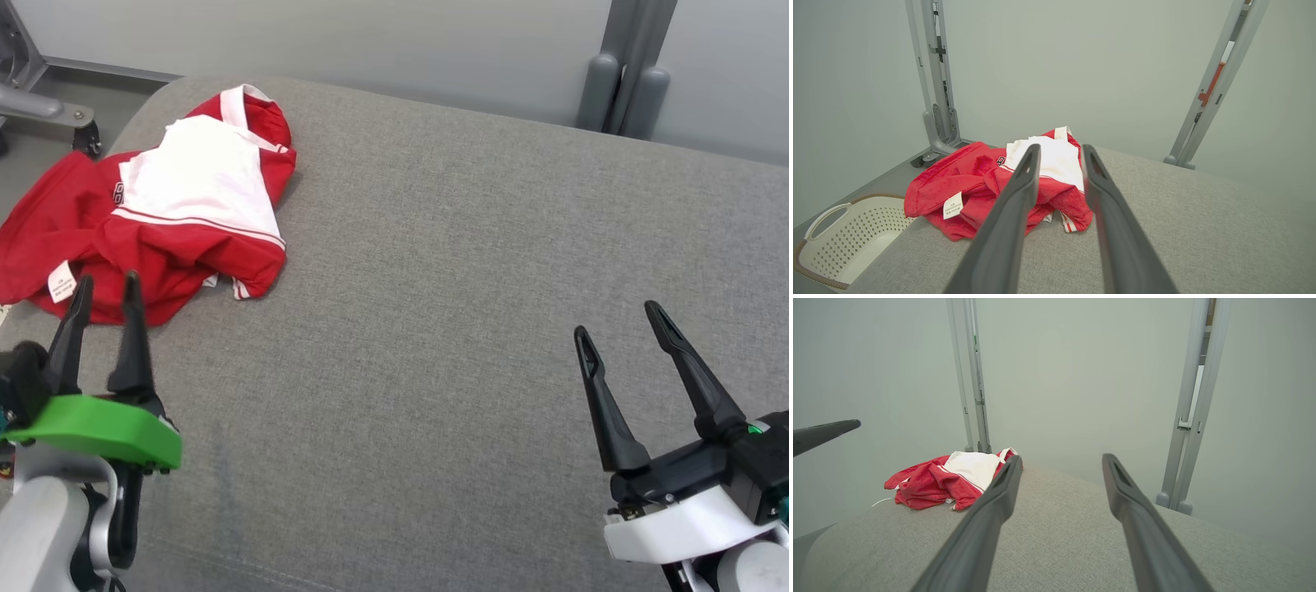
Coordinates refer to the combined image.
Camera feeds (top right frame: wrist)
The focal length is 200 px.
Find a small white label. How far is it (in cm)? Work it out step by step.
Pixel: (953, 205)
Endpoints: (942, 207), (962, 204)
Apparent span = √((962 - 942)² + (207 - 204)²) = 20 px
True span ≈ 2.8 cm
Distance from the camera = focal length × true span / apparent span = 200 × 2.8 / 20 = 28.0 cm
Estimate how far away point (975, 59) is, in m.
0.819
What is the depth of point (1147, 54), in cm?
64.5
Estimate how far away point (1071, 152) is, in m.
0.368
